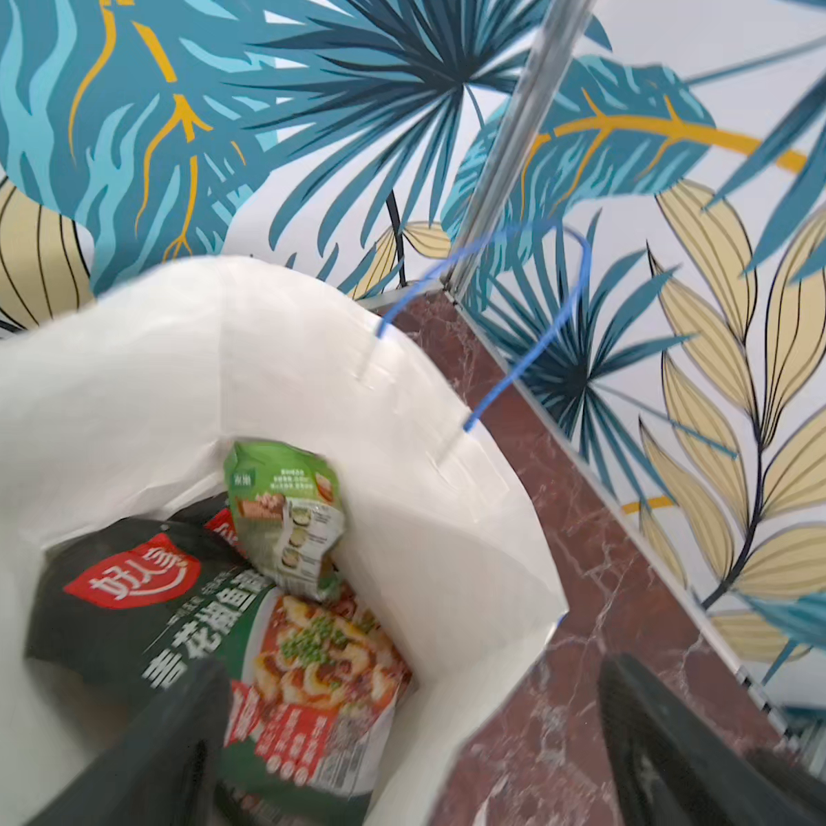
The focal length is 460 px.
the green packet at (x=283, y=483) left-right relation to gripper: left
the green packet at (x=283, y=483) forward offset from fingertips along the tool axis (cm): 25.6
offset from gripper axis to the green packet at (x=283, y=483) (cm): 10.8 left, 13.6 down
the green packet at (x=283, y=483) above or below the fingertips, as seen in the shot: above
